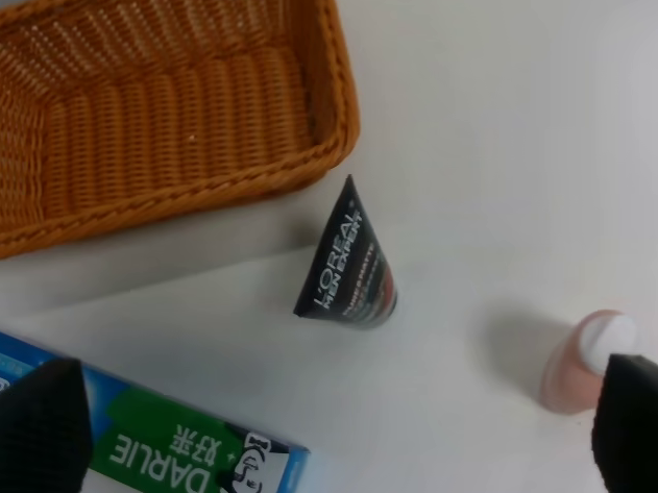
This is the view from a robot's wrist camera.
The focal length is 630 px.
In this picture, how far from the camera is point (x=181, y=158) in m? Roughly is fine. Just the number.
0.48
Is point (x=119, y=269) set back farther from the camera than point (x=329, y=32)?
Yes.
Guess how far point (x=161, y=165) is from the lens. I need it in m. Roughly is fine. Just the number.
0.48
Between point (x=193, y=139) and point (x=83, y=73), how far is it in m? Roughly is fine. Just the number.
0.11
